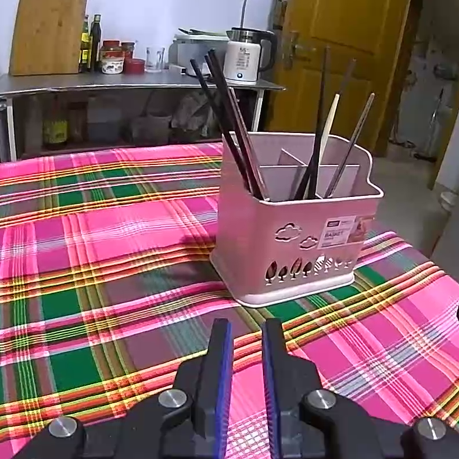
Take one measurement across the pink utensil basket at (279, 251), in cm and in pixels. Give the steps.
Actual span ≈ 15.4 cm
Opposite edges: (218, 213), (367, 230)
Span in pixels = √((367 − 218)² + (230 − 213)²) = 150 px
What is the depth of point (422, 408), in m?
0.26
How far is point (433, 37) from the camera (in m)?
3.02
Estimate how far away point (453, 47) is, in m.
2.88
